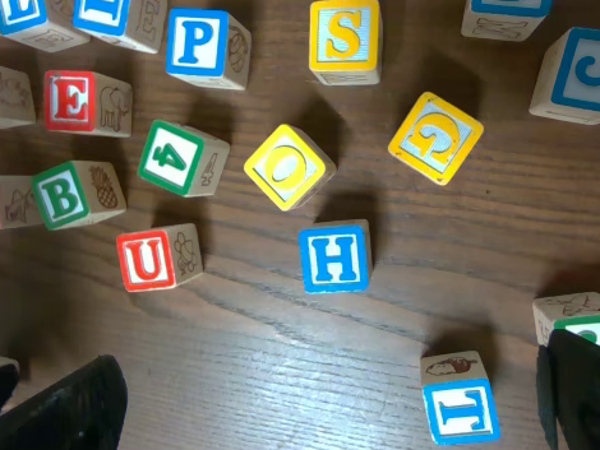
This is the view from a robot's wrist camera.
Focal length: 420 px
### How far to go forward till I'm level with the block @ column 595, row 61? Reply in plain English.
About 102 mm.

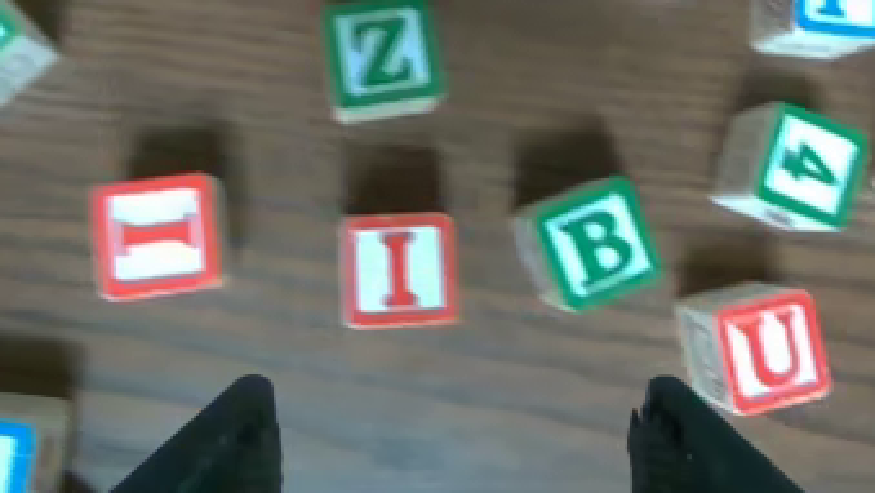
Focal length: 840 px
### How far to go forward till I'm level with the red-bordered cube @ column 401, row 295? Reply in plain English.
About 113 mm.

